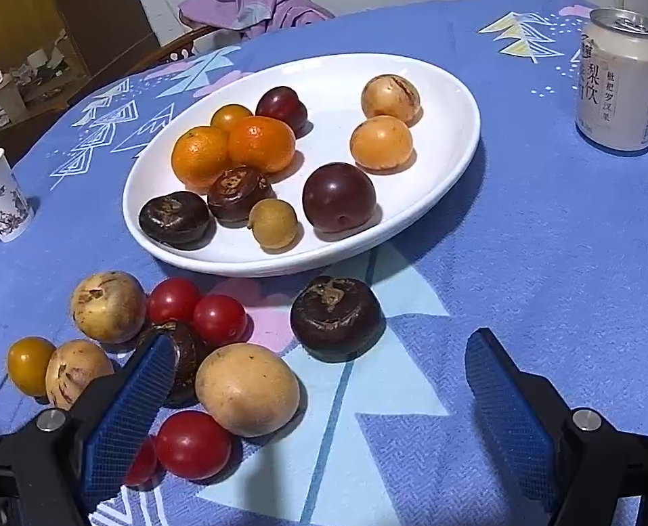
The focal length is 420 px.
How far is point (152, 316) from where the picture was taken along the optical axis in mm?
209

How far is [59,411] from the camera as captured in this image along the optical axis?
73 mm

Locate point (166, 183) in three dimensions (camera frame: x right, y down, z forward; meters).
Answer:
(-0.122, -0.060, 0.302)

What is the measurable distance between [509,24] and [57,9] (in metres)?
1.167

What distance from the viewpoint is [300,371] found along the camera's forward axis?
192 millimetres

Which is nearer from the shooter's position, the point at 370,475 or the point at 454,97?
the point at 370,475

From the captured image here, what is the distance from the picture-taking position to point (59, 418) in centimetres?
7.1

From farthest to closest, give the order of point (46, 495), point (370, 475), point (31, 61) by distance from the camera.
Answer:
1. point (31, 61)
2. point (370, 475)
3. point (46, 495)

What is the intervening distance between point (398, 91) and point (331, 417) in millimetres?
219

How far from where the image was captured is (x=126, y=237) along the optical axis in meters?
0.296

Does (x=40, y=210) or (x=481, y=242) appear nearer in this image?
(x=481, y=242)

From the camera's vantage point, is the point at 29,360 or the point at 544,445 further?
the point at 29,360

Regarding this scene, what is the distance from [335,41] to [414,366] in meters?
0.421

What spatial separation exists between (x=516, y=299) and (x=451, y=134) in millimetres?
127

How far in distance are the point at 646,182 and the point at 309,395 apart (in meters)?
0.241

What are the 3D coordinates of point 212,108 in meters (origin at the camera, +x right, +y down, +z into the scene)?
(-0.101, -0.138, 0.350)

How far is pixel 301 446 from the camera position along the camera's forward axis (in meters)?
0.166

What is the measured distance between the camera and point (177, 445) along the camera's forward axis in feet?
0.495

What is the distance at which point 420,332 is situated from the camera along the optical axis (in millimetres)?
189

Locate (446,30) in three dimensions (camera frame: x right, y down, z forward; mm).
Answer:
(144, -266, 414)

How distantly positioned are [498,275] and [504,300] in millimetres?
16

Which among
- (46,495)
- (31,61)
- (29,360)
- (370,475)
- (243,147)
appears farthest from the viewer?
(31,61)

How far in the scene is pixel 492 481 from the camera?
5.31 inches
